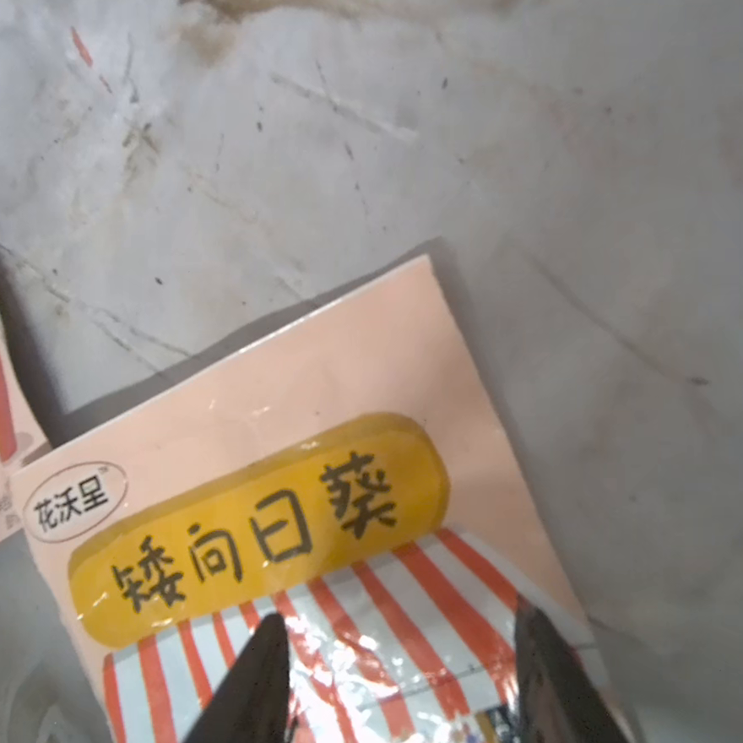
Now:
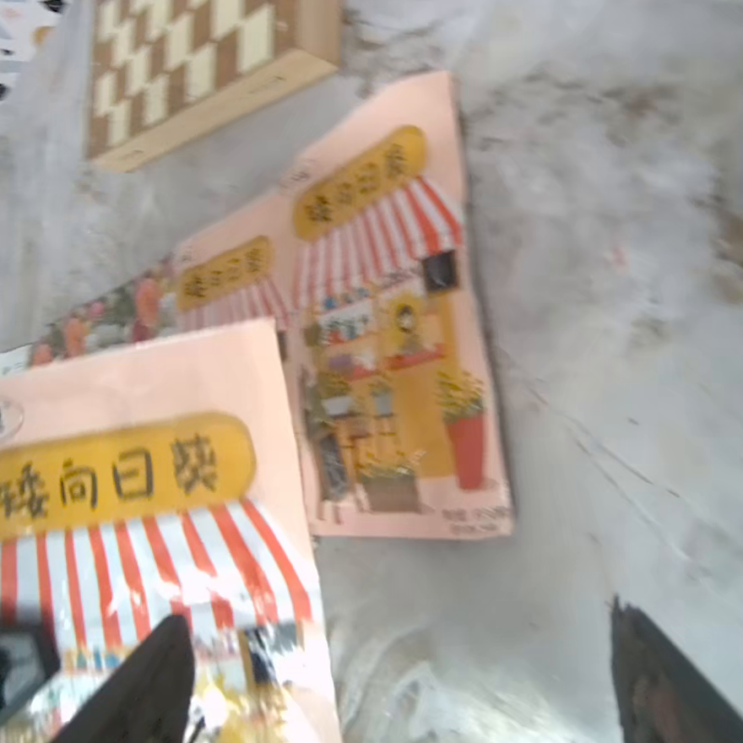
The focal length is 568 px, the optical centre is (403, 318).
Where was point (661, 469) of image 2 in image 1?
[201, 333]
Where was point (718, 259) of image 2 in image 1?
[182, 5]
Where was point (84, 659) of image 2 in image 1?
out of view
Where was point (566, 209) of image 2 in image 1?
[11, 7]
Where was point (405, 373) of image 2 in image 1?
out of view
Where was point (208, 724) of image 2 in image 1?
out of view
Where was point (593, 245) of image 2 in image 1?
[51, 47]
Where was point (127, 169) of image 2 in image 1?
out of view
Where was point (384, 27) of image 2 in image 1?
out of view
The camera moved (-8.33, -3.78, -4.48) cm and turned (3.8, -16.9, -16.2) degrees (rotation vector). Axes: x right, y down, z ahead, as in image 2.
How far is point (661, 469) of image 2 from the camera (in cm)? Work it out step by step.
Same point in image 1: (201, 333)
Lens distortion: small, but non-square pixels can throw off triangulation
Depth by eye ≈ 16.9 cm
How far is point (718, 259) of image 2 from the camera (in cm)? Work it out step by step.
Same point in image 1: (182, 5)
Lens distortion: small, but non-square pixels can throw off triangulation
Depth by eye ≈ 16.3 cm
